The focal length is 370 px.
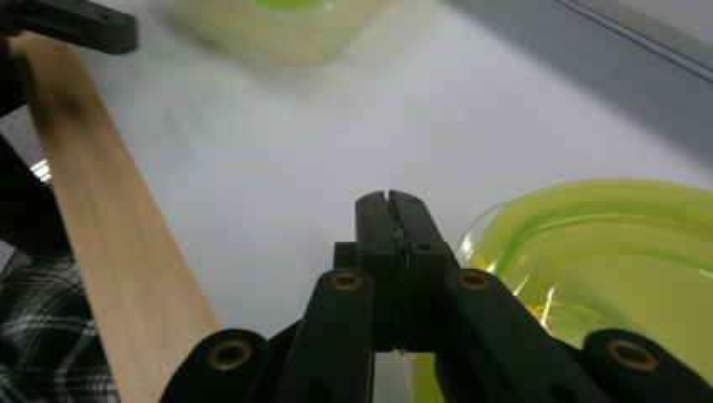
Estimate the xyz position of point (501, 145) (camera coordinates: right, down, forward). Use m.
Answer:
(0.071, -0.027, 0.176)

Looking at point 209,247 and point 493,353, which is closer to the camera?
point 493,353

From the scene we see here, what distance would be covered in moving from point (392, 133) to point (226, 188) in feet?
0.300

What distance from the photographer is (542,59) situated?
0.194 meters

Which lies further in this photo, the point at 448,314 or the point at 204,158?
the point at 204,158

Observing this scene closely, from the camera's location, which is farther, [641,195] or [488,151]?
[488,151]

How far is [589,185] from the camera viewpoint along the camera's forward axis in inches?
6.25

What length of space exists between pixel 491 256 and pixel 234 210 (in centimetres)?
12.3

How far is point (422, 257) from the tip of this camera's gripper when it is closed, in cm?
3.5

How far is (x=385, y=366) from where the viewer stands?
0.132 metres

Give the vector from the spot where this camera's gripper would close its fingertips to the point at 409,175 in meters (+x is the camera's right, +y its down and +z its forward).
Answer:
(0.017, -0.019, 0.065)

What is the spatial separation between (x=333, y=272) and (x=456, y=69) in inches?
6.47

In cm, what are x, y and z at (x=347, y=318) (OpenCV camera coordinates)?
(-0.1, 2.0, 6.1)

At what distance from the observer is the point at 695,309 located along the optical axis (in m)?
0.115

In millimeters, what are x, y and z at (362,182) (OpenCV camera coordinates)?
(3, -9, 180)

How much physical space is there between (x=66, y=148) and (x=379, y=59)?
21.1 cm

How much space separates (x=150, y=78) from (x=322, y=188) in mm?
145

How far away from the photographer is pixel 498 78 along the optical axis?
194mm

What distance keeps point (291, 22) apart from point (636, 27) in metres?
0.194

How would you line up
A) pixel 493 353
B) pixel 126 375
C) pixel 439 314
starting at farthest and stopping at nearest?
pixel 126 375 → pixel 439 314 → pixel 493 353

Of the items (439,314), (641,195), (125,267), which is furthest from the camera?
(125,267)

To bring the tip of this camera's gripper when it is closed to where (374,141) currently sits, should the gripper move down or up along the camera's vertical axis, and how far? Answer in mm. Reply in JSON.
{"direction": "up", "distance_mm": 37}

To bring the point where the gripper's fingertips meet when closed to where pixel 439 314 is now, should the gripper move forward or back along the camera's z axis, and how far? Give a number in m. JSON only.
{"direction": "back", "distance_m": 0.035}

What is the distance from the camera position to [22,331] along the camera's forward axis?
0.224 m

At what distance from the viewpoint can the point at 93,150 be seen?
234 mm

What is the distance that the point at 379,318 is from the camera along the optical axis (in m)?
0.079

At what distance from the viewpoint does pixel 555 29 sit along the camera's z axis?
7.94 inches
